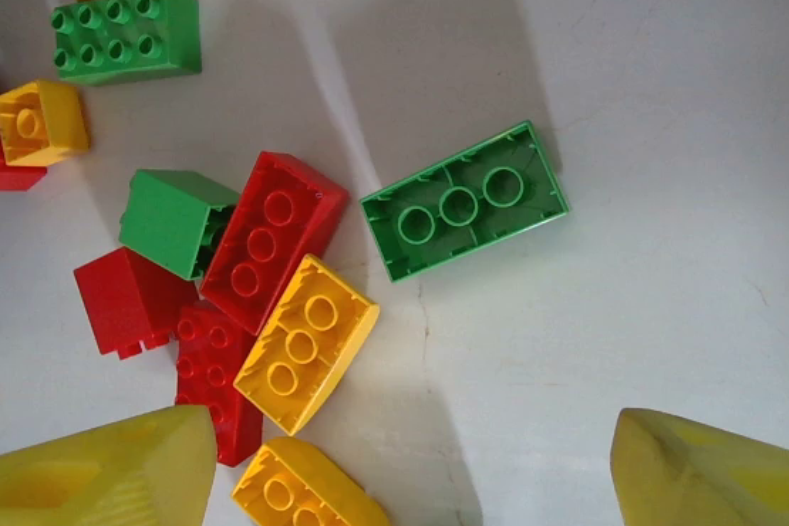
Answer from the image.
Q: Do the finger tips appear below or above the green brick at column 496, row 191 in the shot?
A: below
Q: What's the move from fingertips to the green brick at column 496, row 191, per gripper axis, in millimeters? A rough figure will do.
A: right 27, up 3, forward 101
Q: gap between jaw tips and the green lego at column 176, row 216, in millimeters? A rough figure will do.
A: 153
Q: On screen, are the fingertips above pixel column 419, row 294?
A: no
